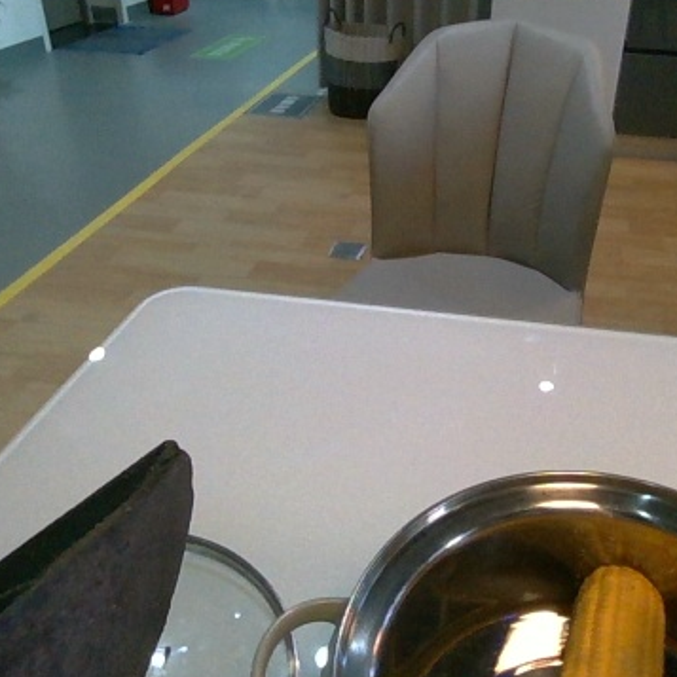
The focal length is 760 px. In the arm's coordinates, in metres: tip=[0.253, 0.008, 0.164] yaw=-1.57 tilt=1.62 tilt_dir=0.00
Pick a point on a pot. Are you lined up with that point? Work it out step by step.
Pot: pixel (395, 611)
Going straight down, the gripper lands: below the picture
Error right in the picture: about -0.018 m
Error up in the picture: about 0.163 m
Picture right, in the arm's axes = (cos(yaw), sin(yaw)) = (cos(-1.57), sin(-1.57)) = (0.001, -1.000)
Picture up, in the arm's axes = (-sin(yaw), cos(yaw)) = (1.000, 0.001)
Move = error right * picture right + error up * picture up = -0.018 * (0.001, -1.000) + 0.163 * (1.000, 0.001) = (0.163, 0.018) m
Goal = tip + move = (0.253, 0.008) + (0.163, 0.018) = (0.416, 0.026) m
Distance to move = sqrt(0.163^2 + 0.018^2) = 0.164 m
Lined up (within 0.02 m)? 0.164 >= 0.02, so no
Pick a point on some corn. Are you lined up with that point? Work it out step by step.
Corn: pixel (605, 666)
Going straight down, the gripper lands: below the picture
Error right in the picture: about 0.078 m
Error up in the picture: about 0.150 m
Picture right, in the arm's axes = (cos(yaw), sin(yaw)) = (cos(-1.57), sin(-1.57)) = (0.001, -1.000)
Picture up, in the arm's axes = (-sin(yaw), cos(yaw)) = (1.000, 0.001)
Move = error right * picture right + error up * picture up = 0.078 * (0.001, -1.000) + 0.150 * (1.000, 0.001) = (0.150, -0.078) m
Goal = tip + move = (0.253, 0.008) + (0.150, -0.078) = (0.403, -0.070) m
Distance to move = sqrt(0.150^2 + (-0.078)^2) = 0.169 m
Lined up (within 0.02 m)? 0.169 >= 0.02, so no
